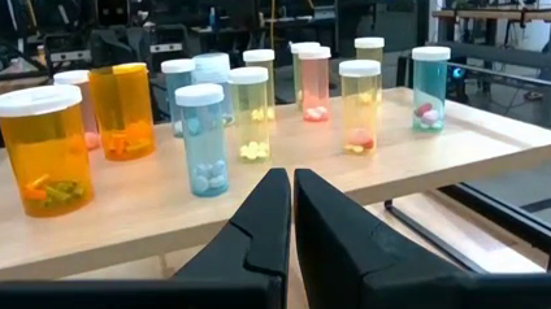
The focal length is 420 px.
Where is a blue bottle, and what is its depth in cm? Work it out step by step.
Location: (199, 98)
Edges: (199, 85), (205, 196)
Size in pixels = sqrt((205 - 199)**2 + (196 - 85)**2) = 111 px
Actual size ~ 6.5 cm
Distance from the camera = focal length * actual size / size in pixels = 420 * 6.5 / 111 = 24.6 cm
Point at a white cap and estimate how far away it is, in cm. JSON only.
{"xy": [43, 100], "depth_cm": 22.5}
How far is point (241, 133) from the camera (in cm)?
29.0
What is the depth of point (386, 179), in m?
0.25
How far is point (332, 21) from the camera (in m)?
4.99
